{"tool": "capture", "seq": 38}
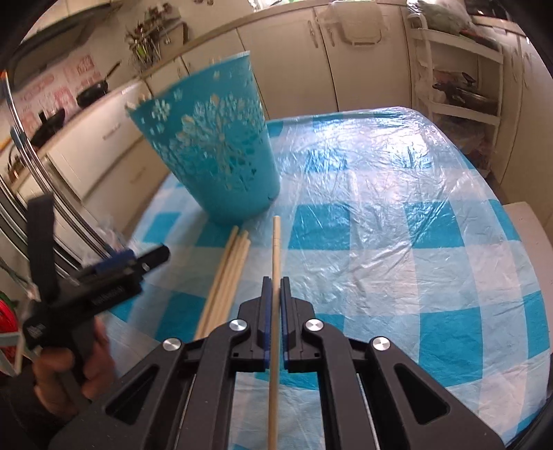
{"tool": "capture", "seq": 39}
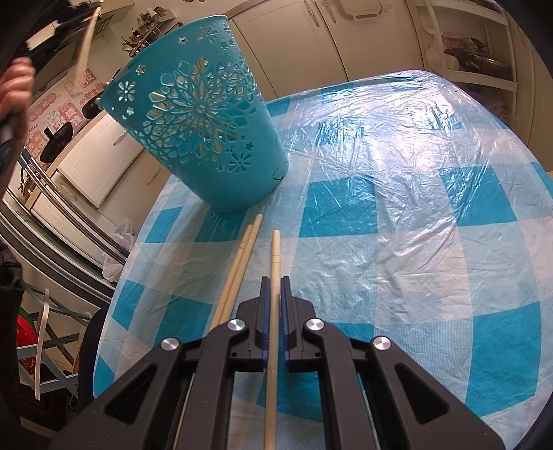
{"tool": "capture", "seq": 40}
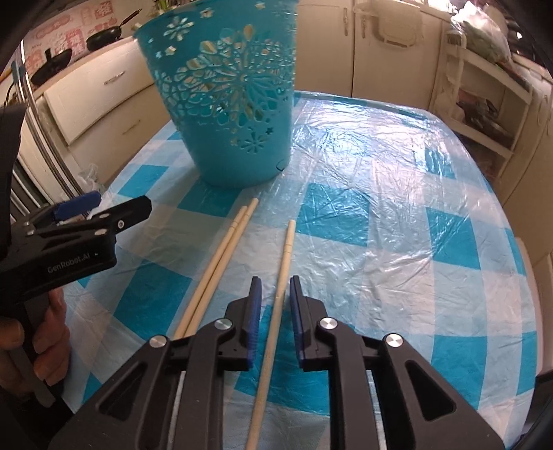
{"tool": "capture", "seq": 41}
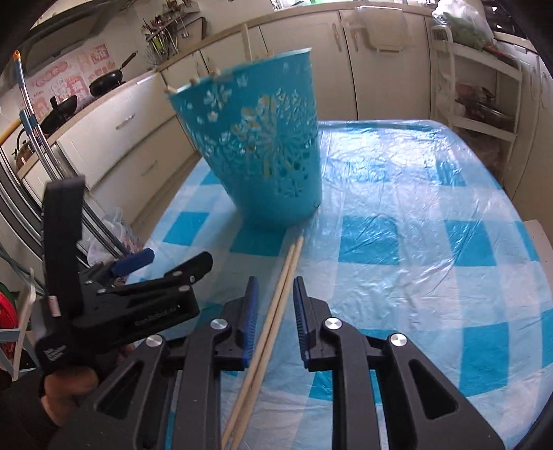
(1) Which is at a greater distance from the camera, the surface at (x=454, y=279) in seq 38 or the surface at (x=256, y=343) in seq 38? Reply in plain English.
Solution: Of the two, the surface at (x=454, y=279) in seq 38 and the surface at (x=256, y=343) in seq 38, the farther is the surface at (x=454, y=279) in seq 38.
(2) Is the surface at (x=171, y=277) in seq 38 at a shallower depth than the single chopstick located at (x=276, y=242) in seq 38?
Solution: no
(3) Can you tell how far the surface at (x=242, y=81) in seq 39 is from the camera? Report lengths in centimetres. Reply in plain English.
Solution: The surface at (x=242, y=81) in seq 39 is at a depth of 12.5 centimetres.
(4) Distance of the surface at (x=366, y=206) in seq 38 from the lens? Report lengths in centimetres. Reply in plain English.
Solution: Relative to the camera, the surface at (x=366, y=206) in seq 38 sits at a depth of 19.3 centimetres.
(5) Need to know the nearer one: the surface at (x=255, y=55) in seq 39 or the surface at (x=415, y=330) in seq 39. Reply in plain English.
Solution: For the surface at (x=255, y=55) in seq 39 versus the surface at (x=415, y=330) in seq 39, closer to the camera is the surface at (x=415, y=330) in seq 39.
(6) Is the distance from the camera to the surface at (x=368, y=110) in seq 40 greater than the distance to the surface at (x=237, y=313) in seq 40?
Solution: yes
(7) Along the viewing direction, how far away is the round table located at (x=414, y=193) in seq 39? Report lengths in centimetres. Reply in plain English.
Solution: The round table located at (x=414, y=193) in seq 39 sits 12.3 centimetres from the camera.
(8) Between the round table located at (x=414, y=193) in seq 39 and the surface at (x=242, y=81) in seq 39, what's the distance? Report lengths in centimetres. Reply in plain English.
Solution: The real-world distance between the round table located at (x=414, y=193) in seq 39 and the surface at (x=242, y=81) in seq 39 is approximately 14.7 centimetres.
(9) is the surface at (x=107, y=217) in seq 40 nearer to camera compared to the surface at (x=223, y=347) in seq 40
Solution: no
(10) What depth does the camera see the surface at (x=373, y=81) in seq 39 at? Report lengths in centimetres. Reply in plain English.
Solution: The surface at (x=373, y=81) in seq 39 is at a depth of 24.3 centimetres.
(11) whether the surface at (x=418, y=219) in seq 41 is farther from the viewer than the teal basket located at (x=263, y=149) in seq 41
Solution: yes
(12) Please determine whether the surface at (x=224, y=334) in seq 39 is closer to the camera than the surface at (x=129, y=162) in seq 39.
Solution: yes
